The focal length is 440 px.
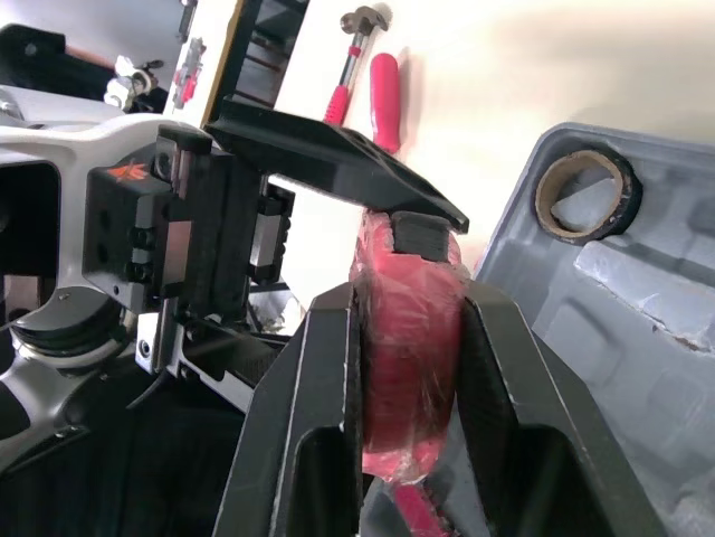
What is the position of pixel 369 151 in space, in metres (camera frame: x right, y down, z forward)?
(0.002, -0.029, 0.108)

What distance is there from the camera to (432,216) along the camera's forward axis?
10.1 cm

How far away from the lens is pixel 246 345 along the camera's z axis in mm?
143

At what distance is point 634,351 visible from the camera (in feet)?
0.533

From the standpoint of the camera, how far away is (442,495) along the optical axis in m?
0.219

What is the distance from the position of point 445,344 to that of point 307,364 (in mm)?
26

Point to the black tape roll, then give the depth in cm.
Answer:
(627, 195), 17.0 cm

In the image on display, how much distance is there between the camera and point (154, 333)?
5.27 inches

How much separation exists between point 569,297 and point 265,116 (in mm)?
145

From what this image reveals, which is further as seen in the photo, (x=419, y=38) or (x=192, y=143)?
(x=419, y=38)

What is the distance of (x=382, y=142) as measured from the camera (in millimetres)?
330

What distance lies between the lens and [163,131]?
118mm

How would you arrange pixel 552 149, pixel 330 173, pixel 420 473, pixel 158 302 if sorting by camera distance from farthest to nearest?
pixel 552 149 > pixel 158 302 > pixel 330 173 > pixel 420 473

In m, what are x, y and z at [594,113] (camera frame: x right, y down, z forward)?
(0.111, -0.073, 0.203)

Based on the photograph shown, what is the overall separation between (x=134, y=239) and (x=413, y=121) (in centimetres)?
25.0

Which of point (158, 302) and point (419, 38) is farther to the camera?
point (419, 38)

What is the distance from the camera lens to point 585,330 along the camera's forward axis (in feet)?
0.588

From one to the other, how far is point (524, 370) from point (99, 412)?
0.296 m
